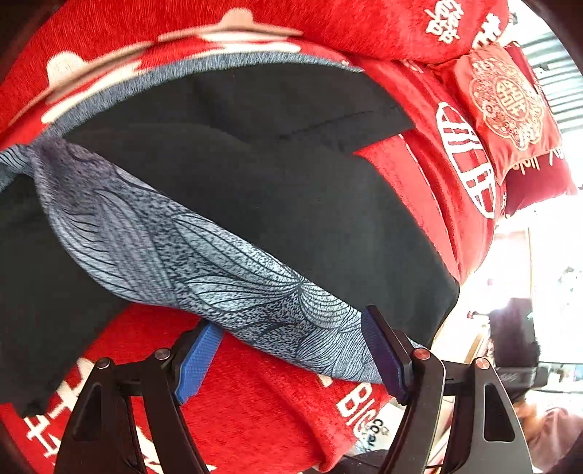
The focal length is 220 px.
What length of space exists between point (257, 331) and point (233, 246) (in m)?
0.051

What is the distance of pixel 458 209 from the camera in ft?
0.923

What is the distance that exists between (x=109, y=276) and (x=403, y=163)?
0.298 meters

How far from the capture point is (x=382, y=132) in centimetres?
22.8

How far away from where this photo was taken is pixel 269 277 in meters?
0.113

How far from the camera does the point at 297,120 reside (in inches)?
6.96

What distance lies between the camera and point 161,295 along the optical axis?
100 millimetres

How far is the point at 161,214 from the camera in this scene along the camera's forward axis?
0.299 ft

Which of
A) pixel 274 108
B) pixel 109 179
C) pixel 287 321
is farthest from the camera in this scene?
pixel 274 108

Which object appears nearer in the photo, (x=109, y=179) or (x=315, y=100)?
(x=109, y=179)

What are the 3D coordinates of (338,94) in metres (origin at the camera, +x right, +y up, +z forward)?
(0.051, 0.173, 0.210)

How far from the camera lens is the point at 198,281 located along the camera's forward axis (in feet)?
0.333

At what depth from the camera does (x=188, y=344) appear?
81 mm

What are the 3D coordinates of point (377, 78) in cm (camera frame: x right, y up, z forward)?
(14.3, 28.7, 28.4)

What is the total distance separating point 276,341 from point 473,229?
1.212 feet

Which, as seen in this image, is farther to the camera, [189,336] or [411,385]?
[189,336]

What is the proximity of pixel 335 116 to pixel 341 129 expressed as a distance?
17 millimetres

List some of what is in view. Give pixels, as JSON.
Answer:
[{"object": "red bedspread", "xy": [255, 401]}, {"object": "black pants", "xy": [292, 204]}, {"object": "red cushion", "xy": [507, 95]}]
